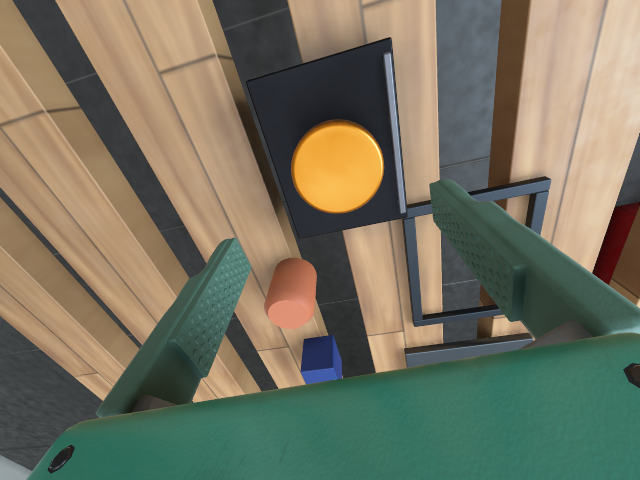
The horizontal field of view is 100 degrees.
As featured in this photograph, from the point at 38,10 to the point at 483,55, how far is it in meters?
1.38

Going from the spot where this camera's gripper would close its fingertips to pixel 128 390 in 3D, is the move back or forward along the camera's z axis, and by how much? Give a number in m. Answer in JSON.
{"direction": "back", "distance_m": 0.070}

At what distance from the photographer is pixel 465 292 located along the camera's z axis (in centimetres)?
135.4

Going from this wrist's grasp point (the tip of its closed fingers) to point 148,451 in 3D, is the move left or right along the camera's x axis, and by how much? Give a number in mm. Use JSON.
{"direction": "left", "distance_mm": 36}

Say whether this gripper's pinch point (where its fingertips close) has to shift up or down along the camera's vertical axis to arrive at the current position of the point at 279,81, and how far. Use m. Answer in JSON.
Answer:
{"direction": "up", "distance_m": 0.135}

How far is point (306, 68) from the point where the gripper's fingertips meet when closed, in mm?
168

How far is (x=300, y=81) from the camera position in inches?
9.36

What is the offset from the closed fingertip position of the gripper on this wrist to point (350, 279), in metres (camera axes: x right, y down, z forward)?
(0.145, 0.202, 1.188)

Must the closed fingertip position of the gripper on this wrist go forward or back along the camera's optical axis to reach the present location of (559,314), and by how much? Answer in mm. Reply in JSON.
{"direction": "back", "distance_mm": 83}

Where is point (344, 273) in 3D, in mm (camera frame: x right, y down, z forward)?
(120, 164, 1315)

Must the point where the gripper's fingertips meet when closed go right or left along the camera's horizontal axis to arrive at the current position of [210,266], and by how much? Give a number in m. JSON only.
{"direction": "left", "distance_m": 0.058}

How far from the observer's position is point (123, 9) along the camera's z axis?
25.1 centimetres

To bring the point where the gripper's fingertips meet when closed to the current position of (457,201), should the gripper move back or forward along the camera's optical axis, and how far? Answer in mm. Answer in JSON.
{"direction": "back", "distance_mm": 37}

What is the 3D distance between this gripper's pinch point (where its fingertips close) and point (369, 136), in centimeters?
10.7

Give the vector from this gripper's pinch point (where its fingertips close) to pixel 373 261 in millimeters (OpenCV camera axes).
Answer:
(72, 37, 246)

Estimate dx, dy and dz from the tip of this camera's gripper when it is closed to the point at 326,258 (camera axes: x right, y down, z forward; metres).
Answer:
(0.024, 0.093, 1.126)

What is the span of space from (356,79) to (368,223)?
14.4 centimetres

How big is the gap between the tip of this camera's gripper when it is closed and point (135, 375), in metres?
0.10

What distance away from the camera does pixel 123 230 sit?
378 millimetres

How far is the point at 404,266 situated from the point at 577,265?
0.34 meters
